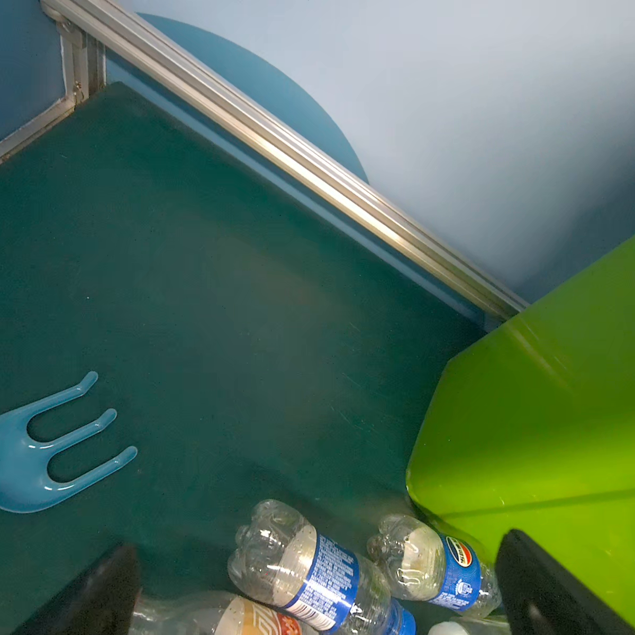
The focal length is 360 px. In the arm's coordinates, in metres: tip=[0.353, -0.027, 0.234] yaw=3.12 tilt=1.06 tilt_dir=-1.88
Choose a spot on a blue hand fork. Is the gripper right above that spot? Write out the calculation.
Blue hand fork: at (30, 462)
Where the gripper would land: (170, 564)
Offset right in the image ≈ -0.104 m
Offset up in the image ≈ 0.057 m
Image right, in the arm's axes = (cos(yaw), sin(yaw)) = (cos(3.12), sin(3.12)) = (-1.000, 0.022)
Image up, in the arm's axes = (-sin(yaw), cos(yaw)) = (-0.022, -1.000)
Move = offset right · image right + offset up · image up = -0.104 · (-1.000, 0.022) + 0.057 · (-0.022, -1.000) = (0.103, -0.059) m
Target = tip + move = (0.353, -0.027) + (0.103, -0.059) = (0.456, -0.086) m
Distance to move = √(0.103² + (-0.059)²) = 0.119 m
Lined up (within 0.02 m)? 0.119 ≥ 0.02, so no
